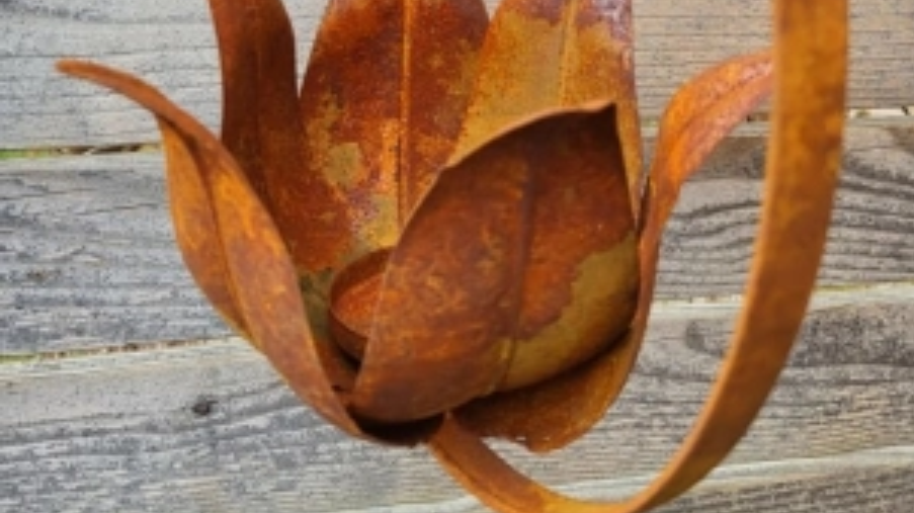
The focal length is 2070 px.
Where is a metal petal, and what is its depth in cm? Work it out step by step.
Position in the image: (669, 171)
Edges: (529, 447), (757, 53)
Size in the image = √((757 − 529)² + (447 − 53)²) = 455 px
True size ≈ 12.4 cm
Depth = focal length × true size / size in the image = 2070 × 12.4 / 455 = 56.4 cm
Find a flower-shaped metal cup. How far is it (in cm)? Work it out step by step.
Position in the image: (435, 177)
Edges: (71, 62), (654, 268)
Size in the image = √((654 − 71)² + (268 − 62)²) = 618 px
True size ≈ 17.1 cm
Depth = focal length × true size / size in the image = 2070 × 17.1 / 618 = 57.3 cm
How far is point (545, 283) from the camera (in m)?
0.529
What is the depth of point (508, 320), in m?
0.531
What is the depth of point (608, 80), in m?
0.616
